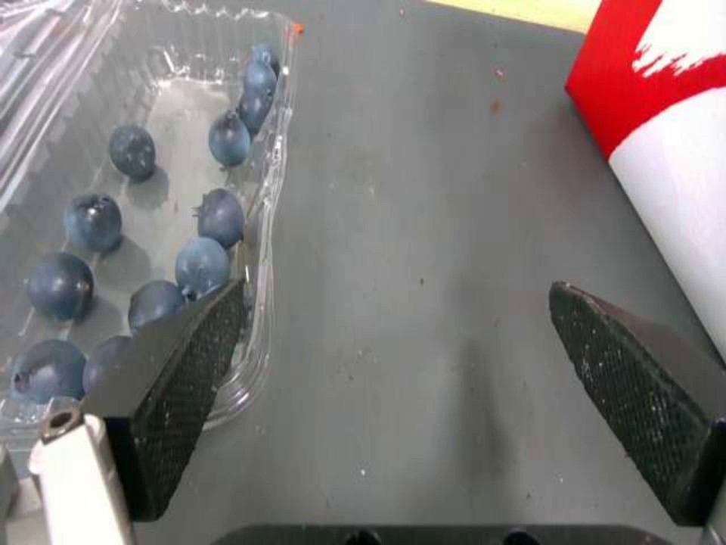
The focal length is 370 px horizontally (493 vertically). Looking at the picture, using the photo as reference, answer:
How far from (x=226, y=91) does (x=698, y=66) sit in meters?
0.252

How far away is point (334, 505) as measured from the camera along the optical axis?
0.121m

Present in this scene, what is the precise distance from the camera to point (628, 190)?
22.3 centimetres

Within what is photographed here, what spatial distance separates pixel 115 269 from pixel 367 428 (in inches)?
4.73

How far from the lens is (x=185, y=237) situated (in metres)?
0.171

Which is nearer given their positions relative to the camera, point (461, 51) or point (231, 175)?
point (231, 175)

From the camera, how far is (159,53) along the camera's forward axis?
0.813 ft

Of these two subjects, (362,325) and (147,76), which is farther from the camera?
(147,76)

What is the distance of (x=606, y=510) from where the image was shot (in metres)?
0.129

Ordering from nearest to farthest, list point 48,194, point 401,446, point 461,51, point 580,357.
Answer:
point 580,357 < point 401,446 < point 48,194 < point 461,51

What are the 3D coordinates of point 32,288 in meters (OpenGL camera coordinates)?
(-0.126, -0.005, -0.137)

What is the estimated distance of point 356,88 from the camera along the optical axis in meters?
0.255

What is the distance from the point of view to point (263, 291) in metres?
0.160

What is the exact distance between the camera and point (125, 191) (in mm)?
182

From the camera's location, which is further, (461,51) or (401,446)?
(461,51)

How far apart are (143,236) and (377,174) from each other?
4.75 inches

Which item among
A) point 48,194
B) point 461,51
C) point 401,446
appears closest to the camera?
point 401,446

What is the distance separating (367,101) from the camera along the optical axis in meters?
0.248

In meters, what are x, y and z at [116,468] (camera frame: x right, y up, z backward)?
(-0.048, -0.028, -0.070)

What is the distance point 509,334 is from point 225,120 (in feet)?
0.527

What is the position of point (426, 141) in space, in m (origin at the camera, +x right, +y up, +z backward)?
(0.039, 0.062, -0.232)

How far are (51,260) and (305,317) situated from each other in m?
0.098

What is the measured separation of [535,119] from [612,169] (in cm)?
5.6
